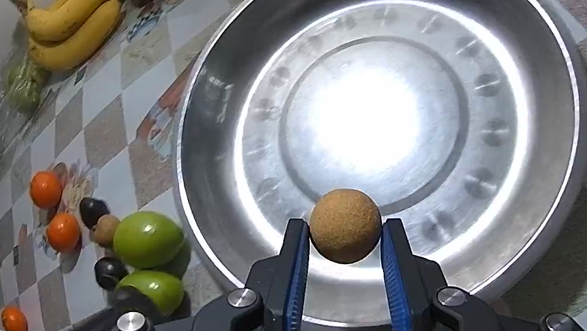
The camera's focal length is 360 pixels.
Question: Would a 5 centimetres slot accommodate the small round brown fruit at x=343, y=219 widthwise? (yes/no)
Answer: Yes

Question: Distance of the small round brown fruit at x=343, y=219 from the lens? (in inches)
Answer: About 4.4 inches.

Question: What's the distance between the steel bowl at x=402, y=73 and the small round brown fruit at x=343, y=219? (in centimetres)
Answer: Straight line: 12.5 centimetres.

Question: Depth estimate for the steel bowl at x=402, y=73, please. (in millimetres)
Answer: Roughly 213 millimetres.

